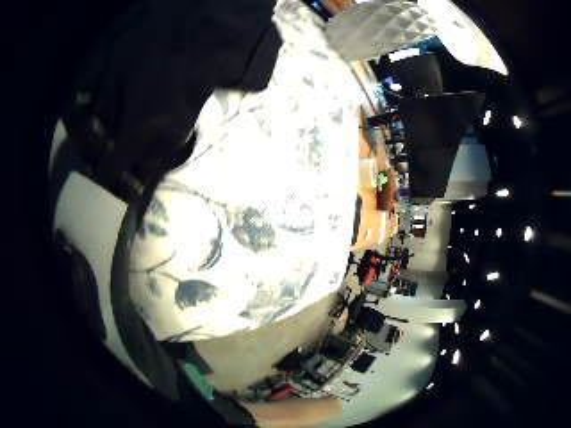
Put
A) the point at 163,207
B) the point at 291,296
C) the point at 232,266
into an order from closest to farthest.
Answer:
the point at 163,207
the point at 232,266
the point at 291,296

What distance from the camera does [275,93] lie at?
13.2cm

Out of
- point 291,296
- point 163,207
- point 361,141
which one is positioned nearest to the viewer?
point 163,207

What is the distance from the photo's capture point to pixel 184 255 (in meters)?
0.081

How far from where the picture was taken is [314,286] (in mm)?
183

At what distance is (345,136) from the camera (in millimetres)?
233

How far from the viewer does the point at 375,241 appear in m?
0.658

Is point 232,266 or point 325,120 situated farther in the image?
point 325,120

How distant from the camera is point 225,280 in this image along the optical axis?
10.1 centimetres

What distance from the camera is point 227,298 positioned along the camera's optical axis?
10.0cm

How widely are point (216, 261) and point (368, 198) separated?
57.9 cm

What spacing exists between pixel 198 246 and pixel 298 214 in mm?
106

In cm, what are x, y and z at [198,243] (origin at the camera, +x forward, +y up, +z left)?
(8.9, -3.6, 6.7)

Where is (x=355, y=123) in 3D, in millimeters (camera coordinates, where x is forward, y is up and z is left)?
(273, 163, -155)

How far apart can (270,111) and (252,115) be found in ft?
0.076

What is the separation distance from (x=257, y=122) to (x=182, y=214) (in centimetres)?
10.3

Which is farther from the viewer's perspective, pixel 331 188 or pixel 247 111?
pixel 331 188

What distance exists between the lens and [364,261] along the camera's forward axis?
148.4 centimetres

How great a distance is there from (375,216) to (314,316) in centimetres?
181.9

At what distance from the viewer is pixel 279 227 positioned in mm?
139

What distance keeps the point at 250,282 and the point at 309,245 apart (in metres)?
0.086

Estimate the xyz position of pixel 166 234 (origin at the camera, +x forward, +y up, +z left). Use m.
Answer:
(0.073, -0.027, 0.084)

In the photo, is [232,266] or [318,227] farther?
[318,227]
